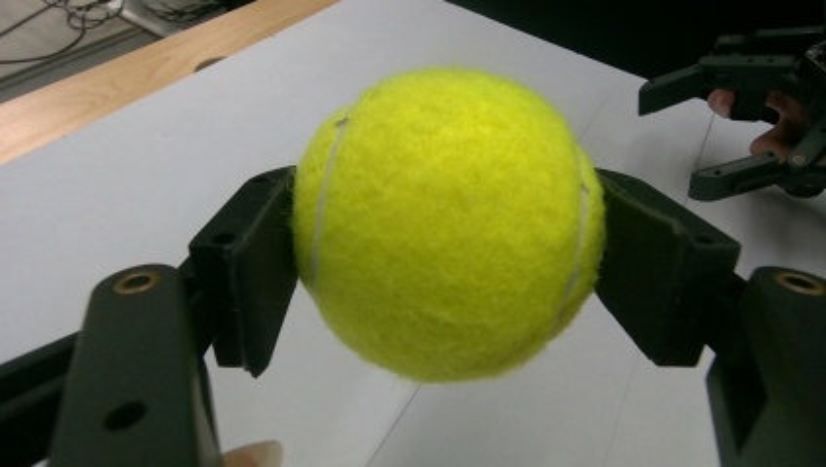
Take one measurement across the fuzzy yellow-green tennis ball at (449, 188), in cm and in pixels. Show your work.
Actual size: about 5.3 cm
Endpoints: (449, 69), (449, 380)
Size in the image = 380 - 69 = 311 px
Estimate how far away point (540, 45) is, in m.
0.465
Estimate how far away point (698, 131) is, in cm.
38.8
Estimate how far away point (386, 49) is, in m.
0.419
